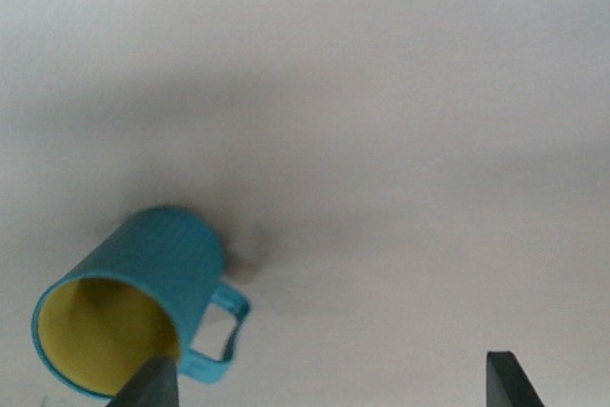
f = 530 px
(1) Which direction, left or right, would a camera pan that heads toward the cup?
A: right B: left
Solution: B
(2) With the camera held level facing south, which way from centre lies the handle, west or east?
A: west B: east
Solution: B
